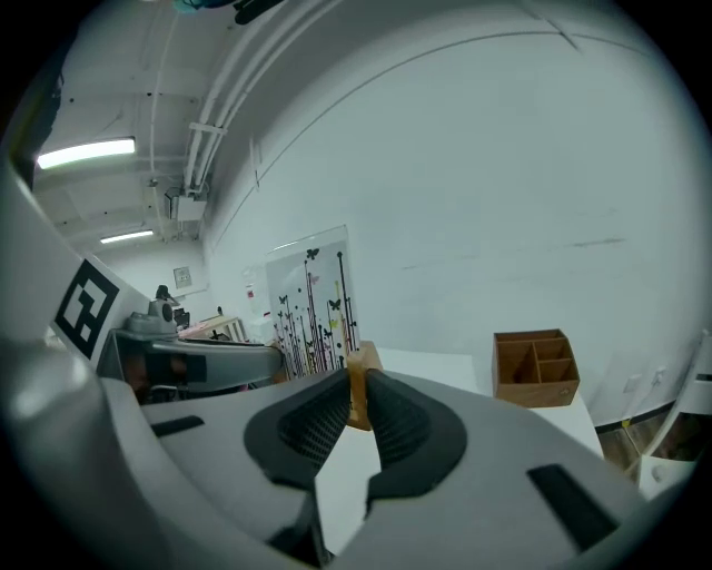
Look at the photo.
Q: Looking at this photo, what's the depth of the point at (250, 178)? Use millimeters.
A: 1462 mm
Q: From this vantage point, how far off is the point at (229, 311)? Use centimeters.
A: 292.4 cm
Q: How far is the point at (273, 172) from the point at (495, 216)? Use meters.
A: 1.612 m
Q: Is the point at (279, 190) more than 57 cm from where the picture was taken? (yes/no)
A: yes
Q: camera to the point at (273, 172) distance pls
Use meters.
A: 1.209 m
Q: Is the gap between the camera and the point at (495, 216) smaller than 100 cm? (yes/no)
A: yes
